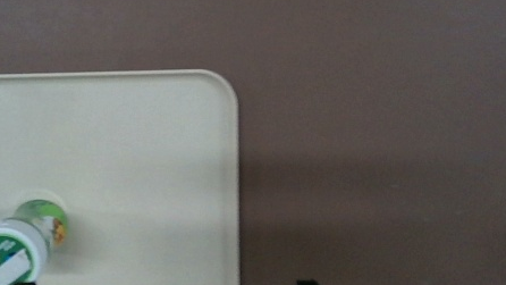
range to the green gum from gripper tips - 224 millimetres
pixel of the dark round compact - not in this picture
